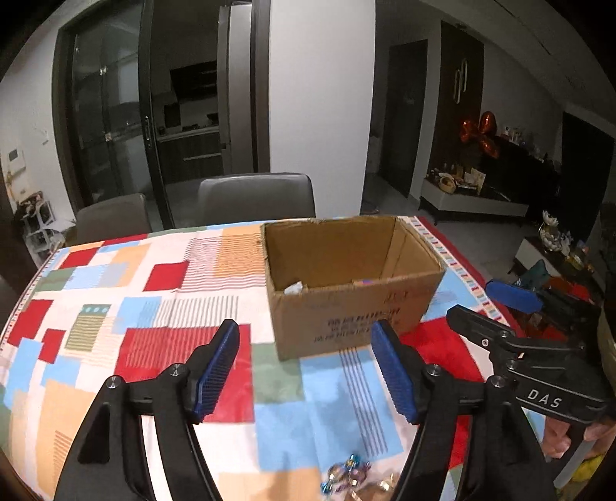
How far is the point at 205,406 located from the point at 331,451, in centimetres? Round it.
25 centimetres

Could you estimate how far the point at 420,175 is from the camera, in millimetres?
2363 millimetres

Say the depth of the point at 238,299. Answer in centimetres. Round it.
43 centimetres

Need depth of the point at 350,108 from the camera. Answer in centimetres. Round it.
112 centimetres

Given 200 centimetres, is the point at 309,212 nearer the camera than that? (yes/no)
yes

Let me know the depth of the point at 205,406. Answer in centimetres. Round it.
7 centimetres

